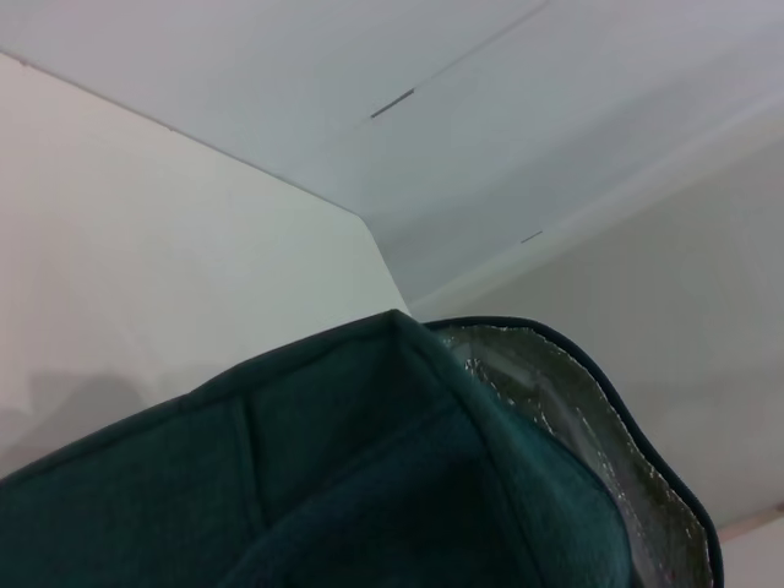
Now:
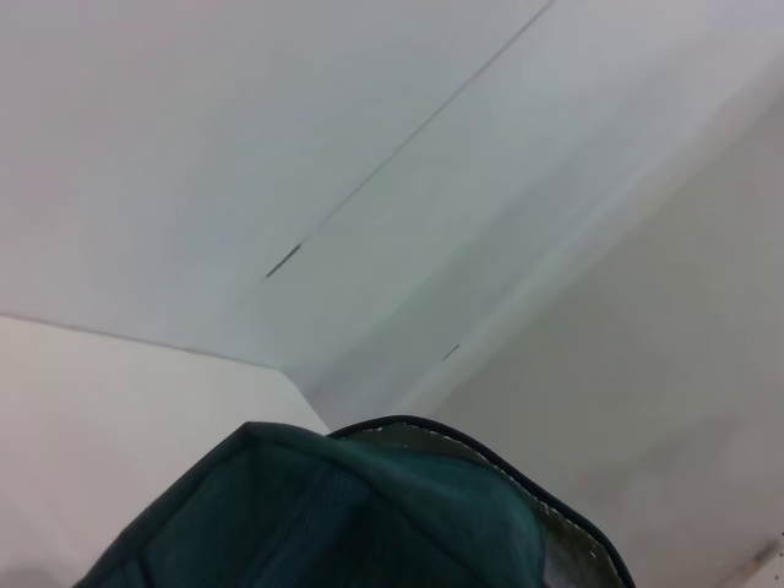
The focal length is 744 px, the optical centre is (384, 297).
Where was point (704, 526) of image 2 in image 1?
[739, 465]
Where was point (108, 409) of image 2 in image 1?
[190, 220]
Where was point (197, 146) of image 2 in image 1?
out of view
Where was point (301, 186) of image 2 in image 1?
[434, 24]
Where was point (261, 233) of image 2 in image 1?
[378, 68]
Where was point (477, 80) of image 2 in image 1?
out of view
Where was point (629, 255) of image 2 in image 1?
[747, 177]
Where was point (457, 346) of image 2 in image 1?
[540, 233]
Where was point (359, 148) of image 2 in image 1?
out of view
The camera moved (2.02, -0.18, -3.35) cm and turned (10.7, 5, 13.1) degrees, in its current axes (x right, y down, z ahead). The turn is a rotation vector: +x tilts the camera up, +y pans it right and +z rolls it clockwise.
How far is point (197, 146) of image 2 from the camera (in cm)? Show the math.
Same point in image 1: out of view, so can't triangulate
Depth ≈ 48.4 cm
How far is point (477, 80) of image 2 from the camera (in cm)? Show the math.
Same point in image 1: out of view, so can't triangulate
Depth ≈ 64.5 cm
